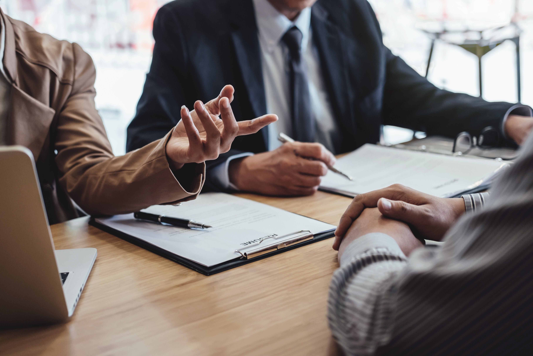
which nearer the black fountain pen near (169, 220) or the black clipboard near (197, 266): black clipboard
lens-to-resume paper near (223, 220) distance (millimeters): 917
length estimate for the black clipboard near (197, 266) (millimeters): 315
